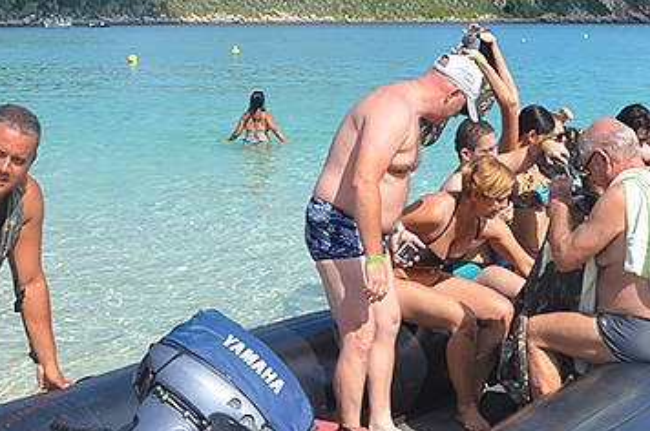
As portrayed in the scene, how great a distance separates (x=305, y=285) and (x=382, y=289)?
385cm

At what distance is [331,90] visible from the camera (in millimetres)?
26091

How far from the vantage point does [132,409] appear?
12.4 ft

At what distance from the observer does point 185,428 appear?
2.98 m

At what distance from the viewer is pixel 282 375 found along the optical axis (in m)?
3.11

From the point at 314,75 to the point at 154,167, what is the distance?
19.1m

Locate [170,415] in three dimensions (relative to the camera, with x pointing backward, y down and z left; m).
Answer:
(-2.99, 0.54, 0.41)

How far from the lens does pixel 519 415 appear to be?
346 centimetres

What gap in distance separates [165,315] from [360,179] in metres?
3.42

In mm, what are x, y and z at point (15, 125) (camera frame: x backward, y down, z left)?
(-3303, -262, 894)

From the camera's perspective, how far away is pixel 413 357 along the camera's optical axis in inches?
174

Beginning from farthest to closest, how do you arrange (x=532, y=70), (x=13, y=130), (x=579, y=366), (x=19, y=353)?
(x=532, y=70) > (x=19, y=353) > (x=579, y=366) > (x=13, y=130)

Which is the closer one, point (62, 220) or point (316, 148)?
point (62, 220)

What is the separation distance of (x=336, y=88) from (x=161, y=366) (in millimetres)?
23872

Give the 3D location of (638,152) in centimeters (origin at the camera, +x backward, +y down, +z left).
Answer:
(-377, -23, -111)

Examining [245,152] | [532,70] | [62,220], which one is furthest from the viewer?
[532,70]

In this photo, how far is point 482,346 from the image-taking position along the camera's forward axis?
172 inches

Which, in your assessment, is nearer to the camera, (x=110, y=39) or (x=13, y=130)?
(x=13, y=130)

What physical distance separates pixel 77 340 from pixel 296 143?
9.48 m

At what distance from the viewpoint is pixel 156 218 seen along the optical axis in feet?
32.2

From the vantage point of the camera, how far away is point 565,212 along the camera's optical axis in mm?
4051

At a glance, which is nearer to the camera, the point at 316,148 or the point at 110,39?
the point at 316,148

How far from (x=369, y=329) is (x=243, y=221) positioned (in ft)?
19.0
